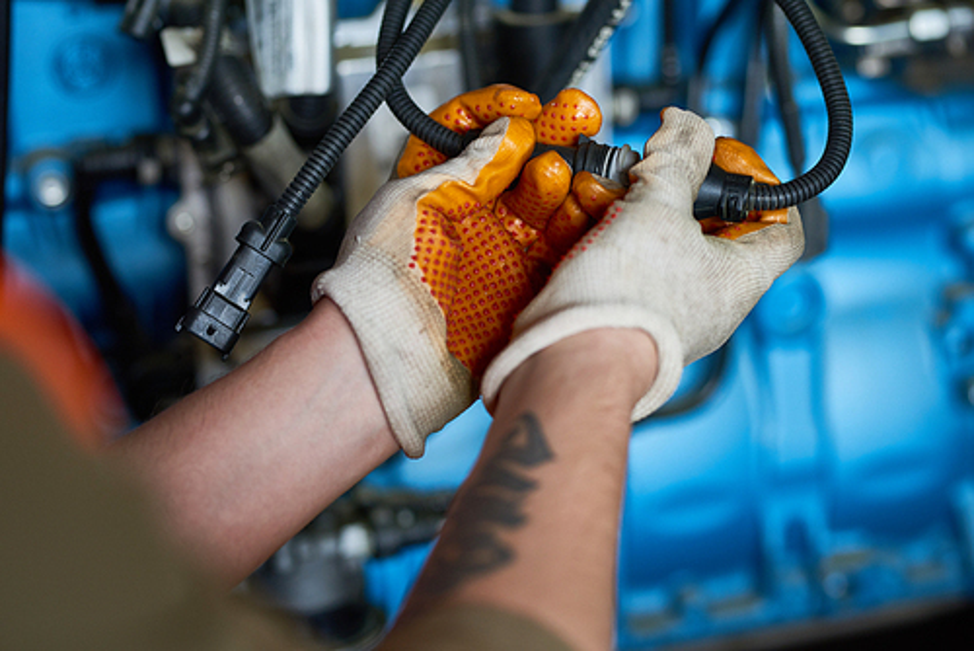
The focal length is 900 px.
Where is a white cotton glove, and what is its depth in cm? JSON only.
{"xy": [406, 295], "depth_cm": 47.5}
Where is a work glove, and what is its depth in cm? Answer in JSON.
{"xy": [460, 250], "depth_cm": 50.4}
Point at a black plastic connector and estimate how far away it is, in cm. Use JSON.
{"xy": [240, 281], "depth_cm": 48.6}
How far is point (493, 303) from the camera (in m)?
0.494
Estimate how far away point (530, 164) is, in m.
0.479
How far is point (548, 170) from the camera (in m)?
0.473
